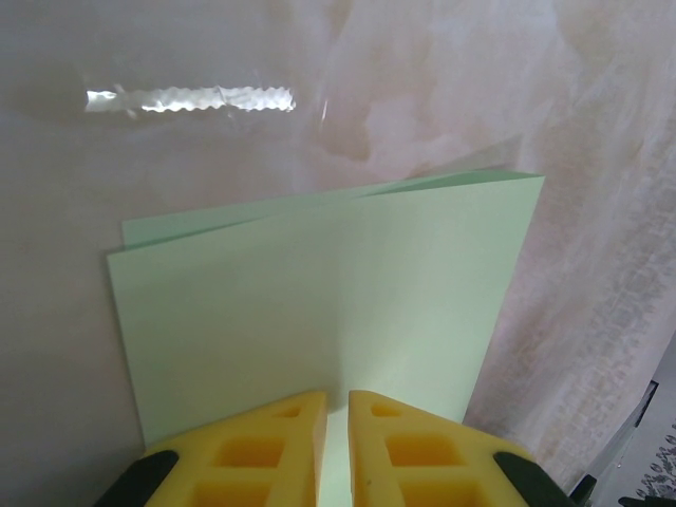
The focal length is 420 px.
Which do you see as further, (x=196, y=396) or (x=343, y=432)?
(x=343, y=432)

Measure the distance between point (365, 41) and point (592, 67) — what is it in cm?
8.7

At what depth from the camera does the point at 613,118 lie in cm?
13.9

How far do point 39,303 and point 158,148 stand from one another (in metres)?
0.023

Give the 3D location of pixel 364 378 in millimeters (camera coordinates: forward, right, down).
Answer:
(101, 8, 29)

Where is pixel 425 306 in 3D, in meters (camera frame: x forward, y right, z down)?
(0.105, 0.024, 0.013)

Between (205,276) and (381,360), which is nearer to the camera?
(205,276)

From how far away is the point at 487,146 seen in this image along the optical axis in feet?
0.317

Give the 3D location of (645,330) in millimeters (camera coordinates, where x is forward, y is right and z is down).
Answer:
(349, 267, 62)

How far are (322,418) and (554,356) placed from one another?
16.0cm

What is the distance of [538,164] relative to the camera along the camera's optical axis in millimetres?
116

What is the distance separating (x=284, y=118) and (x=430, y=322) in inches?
2.76

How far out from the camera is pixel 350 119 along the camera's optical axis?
68mm

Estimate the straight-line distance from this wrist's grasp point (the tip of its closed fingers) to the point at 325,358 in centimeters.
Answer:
1.4

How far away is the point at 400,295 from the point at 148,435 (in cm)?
5.8

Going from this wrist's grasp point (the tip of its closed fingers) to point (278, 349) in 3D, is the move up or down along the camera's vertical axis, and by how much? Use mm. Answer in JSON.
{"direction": "up", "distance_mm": 17}

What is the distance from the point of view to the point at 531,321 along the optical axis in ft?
0.530

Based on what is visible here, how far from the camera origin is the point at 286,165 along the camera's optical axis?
6.4cm

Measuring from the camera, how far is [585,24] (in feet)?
0.343

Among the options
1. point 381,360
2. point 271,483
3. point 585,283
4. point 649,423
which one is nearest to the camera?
point 271,483

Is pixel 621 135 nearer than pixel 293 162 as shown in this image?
No

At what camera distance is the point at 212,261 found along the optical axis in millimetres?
61

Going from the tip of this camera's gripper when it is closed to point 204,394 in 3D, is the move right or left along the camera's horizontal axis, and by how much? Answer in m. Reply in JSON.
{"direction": "left", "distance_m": 0.022}

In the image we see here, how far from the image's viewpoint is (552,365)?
20.4 centimetres

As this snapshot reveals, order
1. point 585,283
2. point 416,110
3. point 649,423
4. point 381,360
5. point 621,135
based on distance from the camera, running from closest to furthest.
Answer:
point 416,110 → point 381,360 → point 621,135 → point 585,283 → point 649,423

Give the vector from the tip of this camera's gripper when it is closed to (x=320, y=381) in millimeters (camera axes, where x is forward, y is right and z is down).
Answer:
(-3, -3, -7)

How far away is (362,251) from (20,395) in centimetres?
5.8
